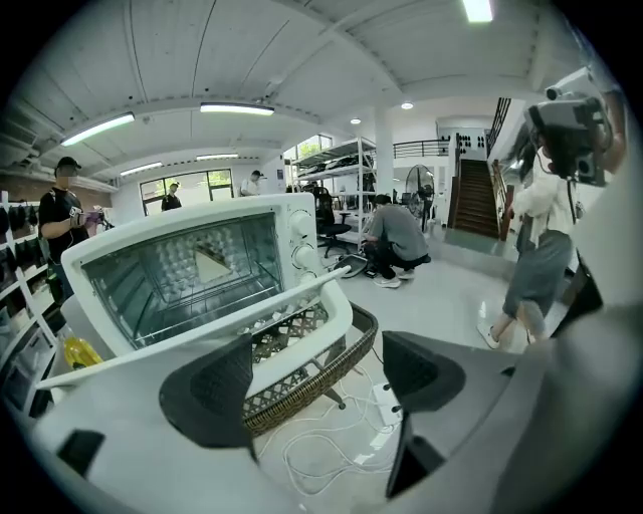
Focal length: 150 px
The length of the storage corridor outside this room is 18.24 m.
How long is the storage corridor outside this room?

The storage corridor is 18.24 m long.

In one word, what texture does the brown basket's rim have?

Woven

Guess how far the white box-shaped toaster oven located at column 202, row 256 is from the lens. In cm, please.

Approx. 31.3 centimeters

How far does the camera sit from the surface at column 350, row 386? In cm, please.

Approx. 64.7 centimeters

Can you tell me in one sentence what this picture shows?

A wide-angle view of a bright indoor workspace shows a white toaster oven near the gripper, with several people, shelving and a staircase in the background.

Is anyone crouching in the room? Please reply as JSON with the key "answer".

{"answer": "yes"}

